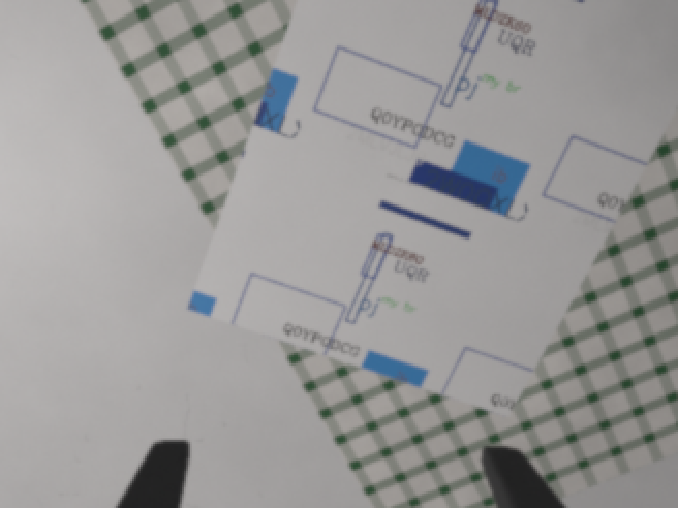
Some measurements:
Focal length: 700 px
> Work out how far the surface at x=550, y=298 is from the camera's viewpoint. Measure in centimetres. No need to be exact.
42cm
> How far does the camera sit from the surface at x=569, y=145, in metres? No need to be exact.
0.39m
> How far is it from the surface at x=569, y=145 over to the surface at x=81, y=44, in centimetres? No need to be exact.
27cm
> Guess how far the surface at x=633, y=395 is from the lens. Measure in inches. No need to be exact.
18in
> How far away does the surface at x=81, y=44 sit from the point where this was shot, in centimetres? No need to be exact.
36cm
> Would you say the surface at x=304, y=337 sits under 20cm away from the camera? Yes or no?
no
